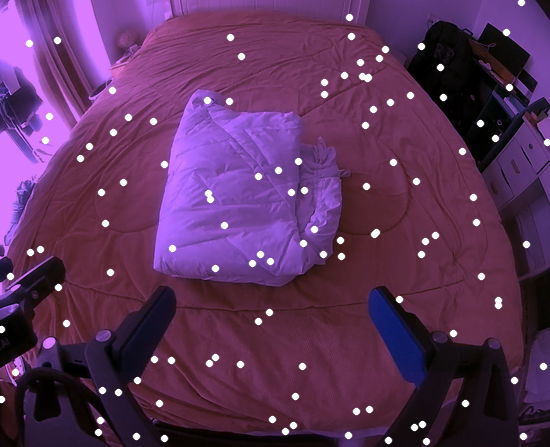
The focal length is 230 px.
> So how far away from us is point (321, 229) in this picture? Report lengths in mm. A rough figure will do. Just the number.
341
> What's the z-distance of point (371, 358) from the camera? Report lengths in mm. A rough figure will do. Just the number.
323
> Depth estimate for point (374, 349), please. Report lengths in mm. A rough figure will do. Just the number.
331
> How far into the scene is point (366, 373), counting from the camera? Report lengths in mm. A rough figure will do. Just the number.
311
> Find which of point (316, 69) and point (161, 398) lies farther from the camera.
point (316, 69)
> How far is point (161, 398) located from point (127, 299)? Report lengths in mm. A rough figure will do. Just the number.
197
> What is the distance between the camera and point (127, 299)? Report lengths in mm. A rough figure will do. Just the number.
355
